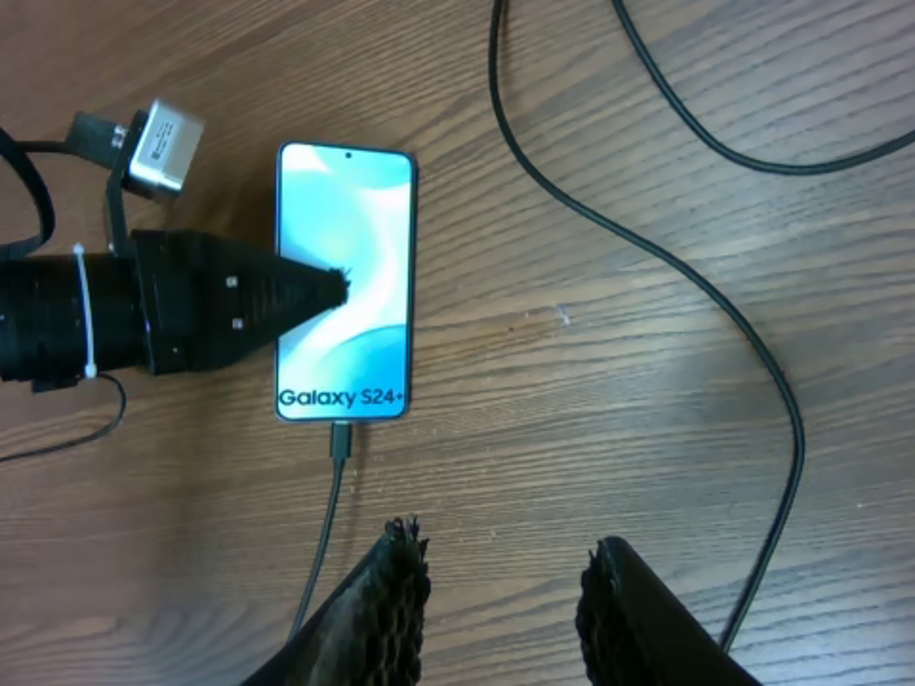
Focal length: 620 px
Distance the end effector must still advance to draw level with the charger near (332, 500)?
0.246 meters

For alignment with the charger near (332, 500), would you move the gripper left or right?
left

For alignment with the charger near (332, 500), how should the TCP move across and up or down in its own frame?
0.121 meters to the left, then 0.187 meters down

